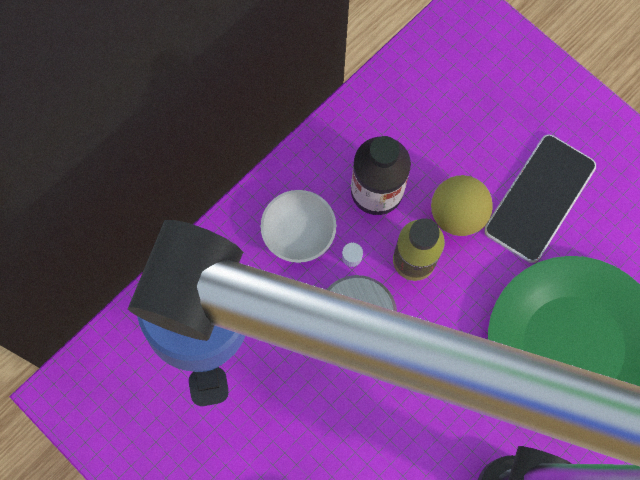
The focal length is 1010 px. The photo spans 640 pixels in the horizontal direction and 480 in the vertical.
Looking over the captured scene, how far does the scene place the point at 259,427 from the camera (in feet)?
3.506

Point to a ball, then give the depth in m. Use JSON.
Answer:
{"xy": [461, 205], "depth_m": 1.070}

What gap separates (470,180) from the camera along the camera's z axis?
1084 mm

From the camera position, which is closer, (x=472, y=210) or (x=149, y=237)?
(x=472, y=210)

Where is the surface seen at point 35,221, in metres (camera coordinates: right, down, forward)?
(-0.365, -0.024, 1.290)

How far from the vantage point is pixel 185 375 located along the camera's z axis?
108.3 centimetres

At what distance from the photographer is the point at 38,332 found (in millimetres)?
1596

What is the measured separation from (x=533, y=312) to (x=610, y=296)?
0.086 metres

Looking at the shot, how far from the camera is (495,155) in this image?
1.155 metres

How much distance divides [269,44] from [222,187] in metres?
0.381

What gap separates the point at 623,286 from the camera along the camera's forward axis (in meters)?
1.097

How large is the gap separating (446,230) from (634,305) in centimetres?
22.0

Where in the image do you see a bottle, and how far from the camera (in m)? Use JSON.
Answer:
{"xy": [418, 249], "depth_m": 1.027}

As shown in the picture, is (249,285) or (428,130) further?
(428,130)

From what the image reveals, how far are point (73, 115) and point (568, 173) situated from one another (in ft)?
1.874

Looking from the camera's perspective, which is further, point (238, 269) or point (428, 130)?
point (428, 130)

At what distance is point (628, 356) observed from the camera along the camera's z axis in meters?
1.087

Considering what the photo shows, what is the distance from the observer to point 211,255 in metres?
0.584

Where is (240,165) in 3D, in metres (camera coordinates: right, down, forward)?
(-0.139, -0.131, 1.763)
